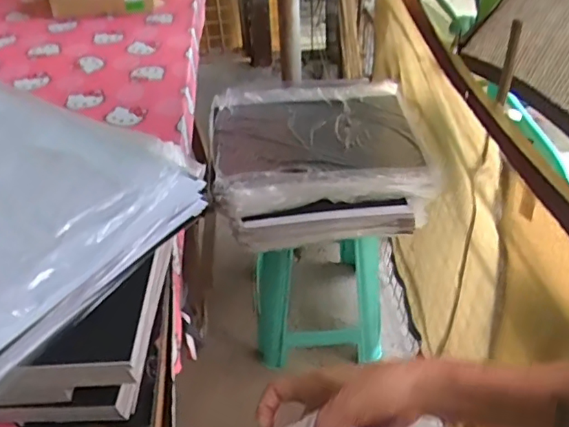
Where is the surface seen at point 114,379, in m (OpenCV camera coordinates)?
(-0.178, 0.175, 0.577)

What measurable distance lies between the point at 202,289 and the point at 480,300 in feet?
3.069

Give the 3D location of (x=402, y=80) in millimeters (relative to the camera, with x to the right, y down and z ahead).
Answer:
(372, -421, 1694)

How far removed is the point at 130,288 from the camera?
0.630m

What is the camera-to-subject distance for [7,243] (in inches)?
24.80

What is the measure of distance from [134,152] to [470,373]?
0.490 m

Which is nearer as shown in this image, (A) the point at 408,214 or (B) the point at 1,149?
(B) the point at 1,149

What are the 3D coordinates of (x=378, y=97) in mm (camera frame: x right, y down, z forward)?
(292, -358, 1659)

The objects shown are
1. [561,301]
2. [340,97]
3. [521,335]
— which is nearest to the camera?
[561,301]

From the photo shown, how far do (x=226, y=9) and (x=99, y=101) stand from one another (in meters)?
1.062

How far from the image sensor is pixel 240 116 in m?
1.484

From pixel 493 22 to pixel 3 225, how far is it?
1.179m

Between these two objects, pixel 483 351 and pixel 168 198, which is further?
pixel 483 351

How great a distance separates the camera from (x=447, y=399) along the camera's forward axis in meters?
0.451

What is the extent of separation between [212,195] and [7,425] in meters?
0.722

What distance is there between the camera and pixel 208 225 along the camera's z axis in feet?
6.057

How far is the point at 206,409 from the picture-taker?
1786mm

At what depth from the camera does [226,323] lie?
1838mm

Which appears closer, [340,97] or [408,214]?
[408,214]

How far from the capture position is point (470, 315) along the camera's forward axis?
3.856ft

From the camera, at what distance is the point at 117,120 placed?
115.1 cm

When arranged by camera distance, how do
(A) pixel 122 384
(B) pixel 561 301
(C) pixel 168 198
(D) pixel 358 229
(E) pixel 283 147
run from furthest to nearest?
(E) pixel 283 147 > (D) pixel 358 229 > (B) pixel 561 301 > (C) pixel 168 198 > (A) pixel 122 384

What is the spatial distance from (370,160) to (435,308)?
1.417 ft
